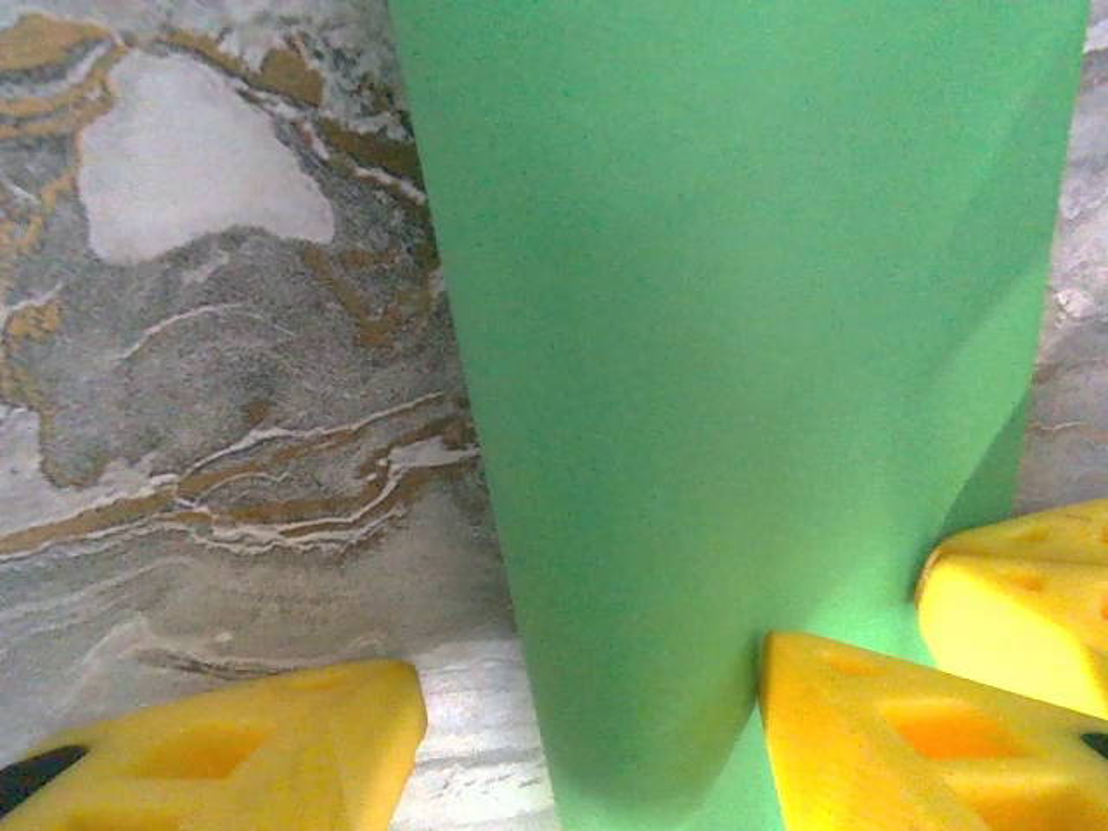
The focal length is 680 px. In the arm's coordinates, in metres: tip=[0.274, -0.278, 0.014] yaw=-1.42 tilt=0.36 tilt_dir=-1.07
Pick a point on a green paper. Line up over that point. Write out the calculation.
Green paper: pixel (745, 232)
Where the gripper would land: (572, 672)
Gap right in the picture ~ 0.020 m
Gap up in the picture ~ 0.058 m
Picture right, in the arm's axes = (cos(yaw), sin(yaw)) = (cos(-1.42), sin(-1.42)) = (0.150, -0.989)
Picture up, in the arm's axes = (-sin(yaw), cos(yaw)) = (0.989, 0.150)
Move = gap right * picture right + gap up * picture up = 0.020 * (0.150, -0.989) + 0.058 * (0.989, 0.150) = (0.060, -0.011) m
New position = tip + move = (0.274, -0.278) + (0.060, -0.011) = (0.334, -0.289) m
Length of the move = sqrt(0.060**2 + (-0.011)**2) = 0.061 m
Lined up before the move (within 0.02 m)? 0.061 >= 0.02, so no
